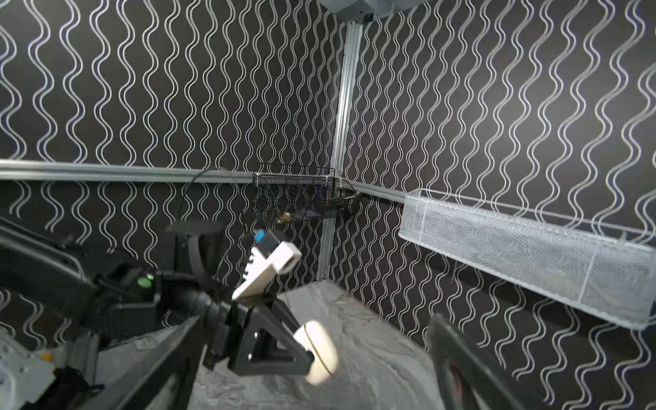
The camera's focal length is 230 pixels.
Input: What's the distance to the spot at pixel (317, 14) from the camera position in centimetres? Format: JSON
Output: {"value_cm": 75.8}
Input: The spot at pixel (130, 135) — depth in centimetres? Format: JSON
Output: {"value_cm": 52.3}
Input: Tell me how far it is between the spot at pixel (249, 388) and the spot at pixel (130, 135). Use centimetres. Format: JSON
Output: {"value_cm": 58.7}
Input: So how far away from us is the spot at pixel (226, 22) in this picture in centimetres? Format: JSON
Output: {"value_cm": 59.3}
